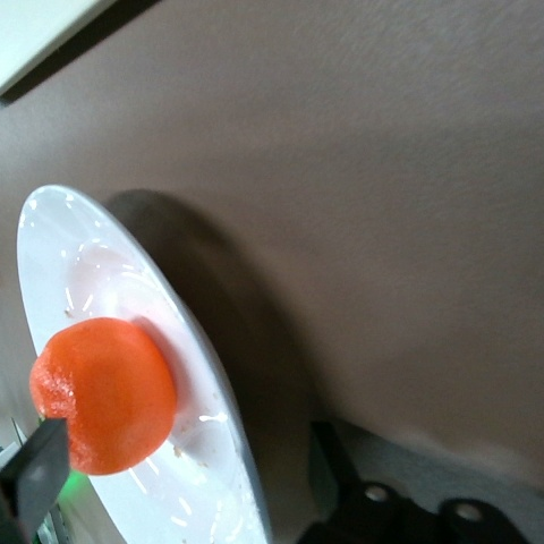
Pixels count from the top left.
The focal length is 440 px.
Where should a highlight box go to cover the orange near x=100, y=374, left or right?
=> Left.
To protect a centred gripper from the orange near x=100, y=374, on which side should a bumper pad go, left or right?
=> Left.
